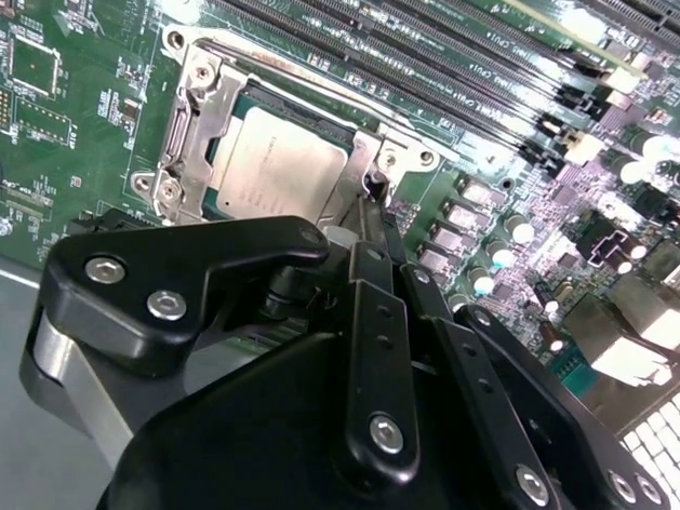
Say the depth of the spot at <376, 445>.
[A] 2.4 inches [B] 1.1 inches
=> [A]
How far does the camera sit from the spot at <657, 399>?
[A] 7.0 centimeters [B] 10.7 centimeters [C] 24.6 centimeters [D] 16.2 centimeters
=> [D]
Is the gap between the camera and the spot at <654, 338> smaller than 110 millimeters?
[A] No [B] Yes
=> [A]
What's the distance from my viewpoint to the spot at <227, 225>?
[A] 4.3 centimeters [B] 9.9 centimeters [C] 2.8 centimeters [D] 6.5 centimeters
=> [B]
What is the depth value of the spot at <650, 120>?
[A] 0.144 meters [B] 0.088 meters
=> [A]
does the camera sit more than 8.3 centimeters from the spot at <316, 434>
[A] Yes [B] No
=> [B]
